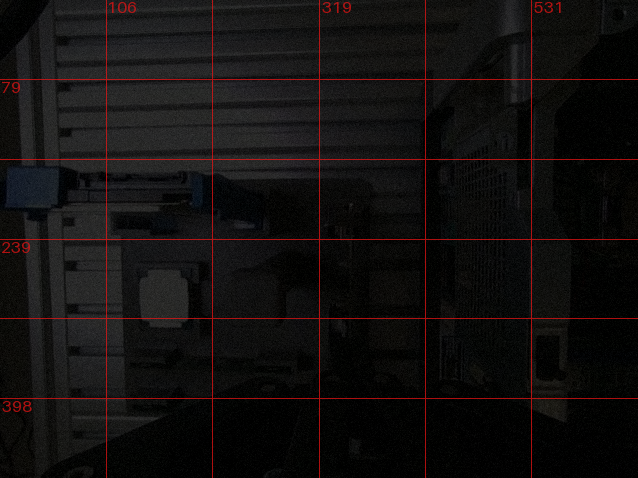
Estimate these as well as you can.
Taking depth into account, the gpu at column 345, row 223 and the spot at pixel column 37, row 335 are 32.7 cm apart.
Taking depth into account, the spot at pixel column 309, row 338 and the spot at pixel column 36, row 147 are 30.3 cm apart.
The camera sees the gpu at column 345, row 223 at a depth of 21.4 cm.
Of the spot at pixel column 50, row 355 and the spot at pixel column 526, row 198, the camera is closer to the spot at pixel column 526, row 198.
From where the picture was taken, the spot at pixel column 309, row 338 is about 34.1 cm away.
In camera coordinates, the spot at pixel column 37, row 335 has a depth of 36.0 cm.
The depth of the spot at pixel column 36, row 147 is 35.4 cm.
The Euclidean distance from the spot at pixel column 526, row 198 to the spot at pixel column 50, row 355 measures 41.4 cm.
